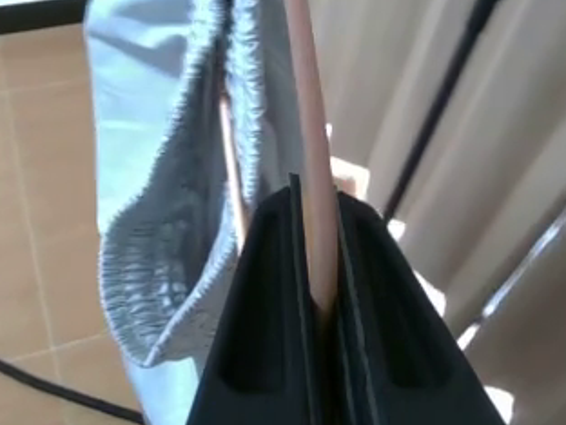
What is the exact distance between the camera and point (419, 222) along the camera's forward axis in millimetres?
1093

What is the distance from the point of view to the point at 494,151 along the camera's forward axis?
850 millimetres

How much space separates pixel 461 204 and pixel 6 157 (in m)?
1.110

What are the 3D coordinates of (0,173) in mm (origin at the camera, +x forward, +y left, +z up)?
(1434, 689, 95)

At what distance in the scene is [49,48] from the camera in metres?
1.717

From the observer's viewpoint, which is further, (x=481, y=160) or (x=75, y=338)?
(x=75, y=338)

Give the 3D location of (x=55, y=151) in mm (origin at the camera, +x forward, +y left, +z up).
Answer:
(1485, 573, 152)

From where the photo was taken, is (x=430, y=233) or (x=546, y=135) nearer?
(x=546, y=135)

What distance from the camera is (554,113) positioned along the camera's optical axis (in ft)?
2.492

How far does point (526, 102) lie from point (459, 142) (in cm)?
17.5

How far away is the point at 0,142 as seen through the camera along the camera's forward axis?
1.496m

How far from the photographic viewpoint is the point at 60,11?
5.893 ft

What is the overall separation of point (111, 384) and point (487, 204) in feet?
2.512

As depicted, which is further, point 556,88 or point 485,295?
point 485,295

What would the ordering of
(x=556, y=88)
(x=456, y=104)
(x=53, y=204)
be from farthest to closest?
(x=53, y=204), (x=456, y=104), (x=556, y=88)

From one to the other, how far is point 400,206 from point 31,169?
89.1cm

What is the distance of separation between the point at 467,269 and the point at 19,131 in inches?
45.40

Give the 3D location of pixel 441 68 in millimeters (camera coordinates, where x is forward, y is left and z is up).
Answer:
(947, -250, 226)

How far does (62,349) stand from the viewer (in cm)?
117.3

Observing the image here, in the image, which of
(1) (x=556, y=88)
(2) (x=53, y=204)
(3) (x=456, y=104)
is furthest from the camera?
(2) (x=53, y=204)

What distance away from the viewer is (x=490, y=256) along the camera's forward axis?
0.985 metres

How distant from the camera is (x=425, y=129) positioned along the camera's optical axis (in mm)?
1045

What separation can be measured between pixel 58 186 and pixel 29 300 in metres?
0.312
